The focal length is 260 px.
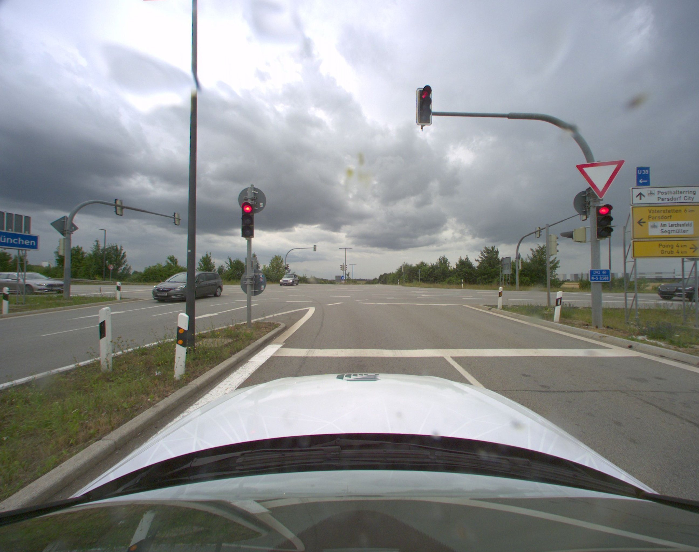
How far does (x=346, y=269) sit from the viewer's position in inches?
1737

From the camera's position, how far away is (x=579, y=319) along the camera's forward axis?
8.53m

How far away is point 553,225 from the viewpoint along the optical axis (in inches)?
904

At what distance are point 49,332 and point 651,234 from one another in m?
18.4

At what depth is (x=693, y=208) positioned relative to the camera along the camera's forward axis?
8.37 m

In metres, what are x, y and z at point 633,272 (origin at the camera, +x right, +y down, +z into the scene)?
(7.47, -0.06, 6.98)

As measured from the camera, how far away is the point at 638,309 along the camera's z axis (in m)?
11.9

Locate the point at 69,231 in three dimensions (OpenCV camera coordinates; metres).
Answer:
(-15.51, -2.33, 14.24)

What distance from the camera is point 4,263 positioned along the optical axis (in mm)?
40561

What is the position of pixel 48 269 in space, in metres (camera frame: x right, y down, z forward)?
(-45.35, -0.74, 38.83)

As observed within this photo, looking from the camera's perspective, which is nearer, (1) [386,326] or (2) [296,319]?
(1) [386,326]

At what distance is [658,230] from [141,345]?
14997mm

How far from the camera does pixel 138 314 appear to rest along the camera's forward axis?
406 inches

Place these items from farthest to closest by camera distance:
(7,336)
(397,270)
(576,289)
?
(397,270) → (576,289) → (7,336)

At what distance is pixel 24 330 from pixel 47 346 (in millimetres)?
3237

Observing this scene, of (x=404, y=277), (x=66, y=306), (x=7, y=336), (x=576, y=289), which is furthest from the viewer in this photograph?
(x=404, y=277)

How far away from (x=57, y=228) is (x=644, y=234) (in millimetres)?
25365

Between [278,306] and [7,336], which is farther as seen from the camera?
[278,306]

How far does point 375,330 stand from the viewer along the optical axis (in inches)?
284

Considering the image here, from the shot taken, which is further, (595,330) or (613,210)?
(613,210)

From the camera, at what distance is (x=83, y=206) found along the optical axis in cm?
1493

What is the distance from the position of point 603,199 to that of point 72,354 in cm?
1514

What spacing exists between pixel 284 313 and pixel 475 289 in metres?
25.3
